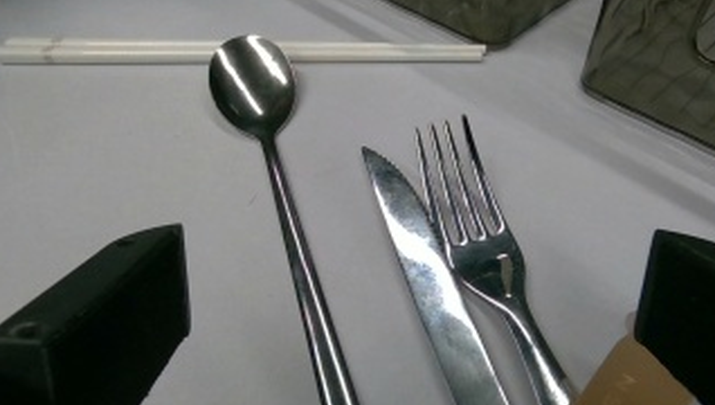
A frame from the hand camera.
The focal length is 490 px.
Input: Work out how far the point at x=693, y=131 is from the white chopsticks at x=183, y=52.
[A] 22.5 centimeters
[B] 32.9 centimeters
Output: [A] 22.5 centimeters
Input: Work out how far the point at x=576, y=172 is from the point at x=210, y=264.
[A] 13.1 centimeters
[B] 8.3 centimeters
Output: [A] 13.1 centimeters
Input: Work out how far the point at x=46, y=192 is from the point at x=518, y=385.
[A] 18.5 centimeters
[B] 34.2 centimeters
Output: [A] 18.5 centimeters
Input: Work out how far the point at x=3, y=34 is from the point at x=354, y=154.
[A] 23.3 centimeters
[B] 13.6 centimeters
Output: [A] 23.3 centimeters
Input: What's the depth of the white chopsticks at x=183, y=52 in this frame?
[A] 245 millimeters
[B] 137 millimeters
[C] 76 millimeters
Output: [A] 245 millimeters
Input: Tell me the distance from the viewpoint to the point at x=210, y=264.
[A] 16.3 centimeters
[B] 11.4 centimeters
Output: [A] 16.3 centimeters
